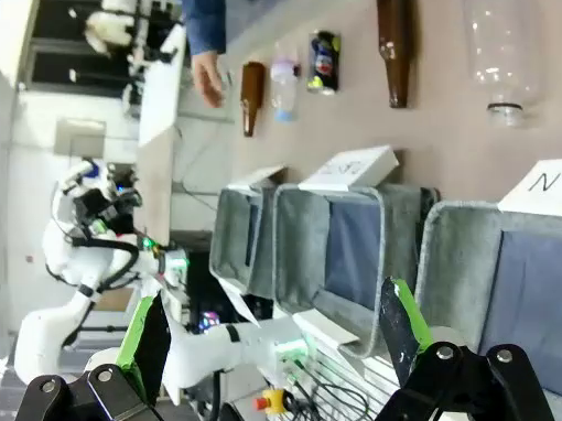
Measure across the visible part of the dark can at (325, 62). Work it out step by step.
Physical span ≈ 5.3 cm
Edge pixels: (309, 62), (338, 63)
Span in pixels = √((338 - 309)² + (63 - 62)²) = 29 px
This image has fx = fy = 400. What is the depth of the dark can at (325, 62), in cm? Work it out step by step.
Depth = focal length × physical span / span in pixels = 400 × 5.3 / 29 = 73.1 cm
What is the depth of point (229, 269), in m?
1.00
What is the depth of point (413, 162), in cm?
53.7
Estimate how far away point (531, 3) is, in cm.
34.4
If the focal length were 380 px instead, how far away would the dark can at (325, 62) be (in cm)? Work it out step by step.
Depth = focal length × physical span / span in pixels = 380 × 5.3 / 29 = 69.4 cm
